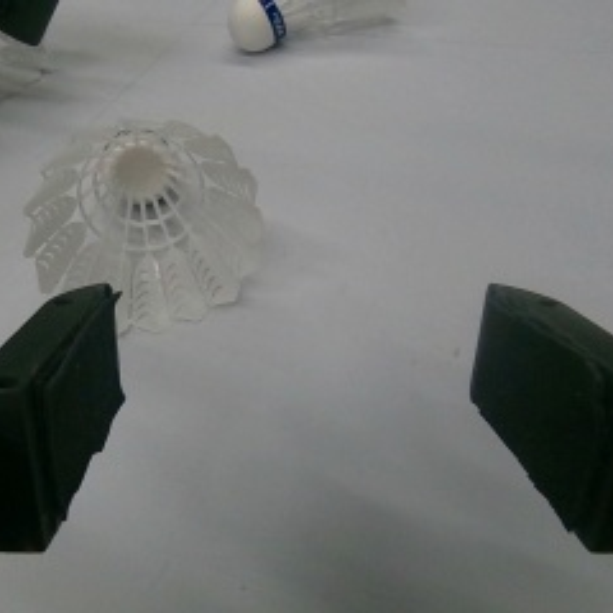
[request] Can you estimate how wide the shuttlecock at x=141, y=185 actually is, in centimetres?
[reply] 6.3
